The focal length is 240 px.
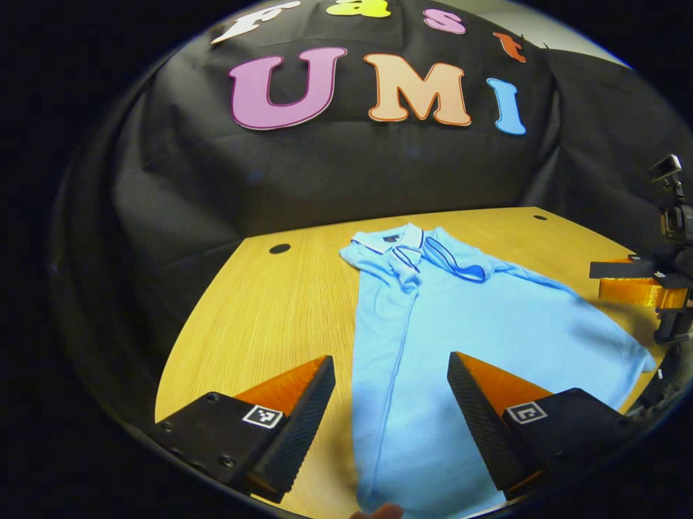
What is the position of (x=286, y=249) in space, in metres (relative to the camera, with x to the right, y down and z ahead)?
(-0.142, -0.026, 0.530)

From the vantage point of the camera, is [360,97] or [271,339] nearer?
[271,339]

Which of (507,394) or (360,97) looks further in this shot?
(360,97)

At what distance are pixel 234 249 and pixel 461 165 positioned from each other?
0.75m

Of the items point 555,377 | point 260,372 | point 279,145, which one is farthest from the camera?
point 279,145

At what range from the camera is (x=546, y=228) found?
458 millimetres

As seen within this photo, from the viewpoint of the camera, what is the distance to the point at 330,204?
0.64m

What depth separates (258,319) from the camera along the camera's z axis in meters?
0.30

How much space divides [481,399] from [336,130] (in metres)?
0.66

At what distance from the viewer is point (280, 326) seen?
284 millimetres

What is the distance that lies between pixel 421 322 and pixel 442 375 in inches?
3.33

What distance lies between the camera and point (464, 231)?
19.49 inches

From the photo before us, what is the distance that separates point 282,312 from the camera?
310mm

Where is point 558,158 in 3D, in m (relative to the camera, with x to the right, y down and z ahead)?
(0.837, -0.499, 0.556)

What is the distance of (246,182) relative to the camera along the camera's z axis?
572 mm

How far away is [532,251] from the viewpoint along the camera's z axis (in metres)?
0.36

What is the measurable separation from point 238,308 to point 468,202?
71.5 centimetres

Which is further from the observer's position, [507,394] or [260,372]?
[260,372]

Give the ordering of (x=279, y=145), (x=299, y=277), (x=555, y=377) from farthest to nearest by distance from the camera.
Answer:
(x=279, y=145) → (x=299, y=277) → (x=555, y=377)

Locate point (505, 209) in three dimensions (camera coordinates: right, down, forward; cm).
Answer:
(53.8, -20.6, 64.1)

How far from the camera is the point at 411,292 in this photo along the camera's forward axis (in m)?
0.31

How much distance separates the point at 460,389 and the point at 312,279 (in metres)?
0.31

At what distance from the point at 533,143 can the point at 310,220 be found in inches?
33.87
